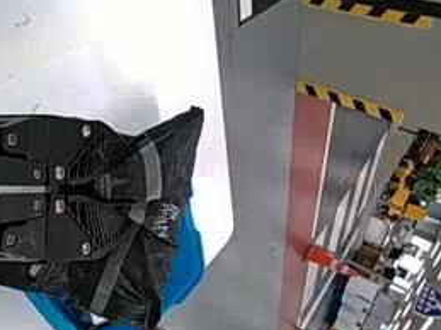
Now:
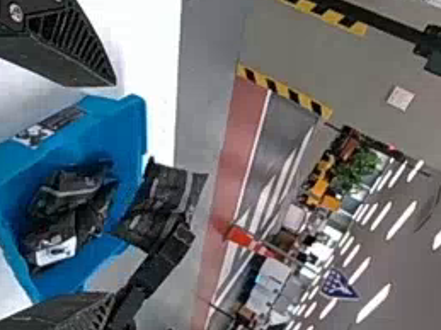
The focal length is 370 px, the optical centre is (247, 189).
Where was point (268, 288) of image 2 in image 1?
[355, 307]
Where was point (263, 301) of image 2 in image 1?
[351, 322]
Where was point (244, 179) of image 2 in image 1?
[317, 195]
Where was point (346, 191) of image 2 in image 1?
[431, 197]
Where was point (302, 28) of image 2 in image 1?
[359, 34]
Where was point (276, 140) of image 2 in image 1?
[347, 152]
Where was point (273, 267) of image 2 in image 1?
[359, 285]
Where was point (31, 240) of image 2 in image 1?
[81, 301]
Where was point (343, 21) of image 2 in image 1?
[405, 18]
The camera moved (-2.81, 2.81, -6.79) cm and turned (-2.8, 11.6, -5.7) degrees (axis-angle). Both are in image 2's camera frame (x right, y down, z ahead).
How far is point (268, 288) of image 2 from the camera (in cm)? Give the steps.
Match in image 1: (355, 307)
Lens distortion: small
With the camera's turn undone = (355, 307) rotated by (2.8, -11.6, 5.7) degrees = (266, 290)
Parallax in x = 266 − 268 = -2 px, too small to triangulate
Depth ≈ 829.0 cm
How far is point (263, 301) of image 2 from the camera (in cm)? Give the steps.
Match in image 1: (351, 322)
Lens distortion: small
With the camera's turn undone = (351, 322) rotated by (2.8, -11.6, 5.7) degrees = (261, 304)
Parallax in y = 304 − 301 = 3 px, too small to triangulate
Depth ≈ 843.1 cm
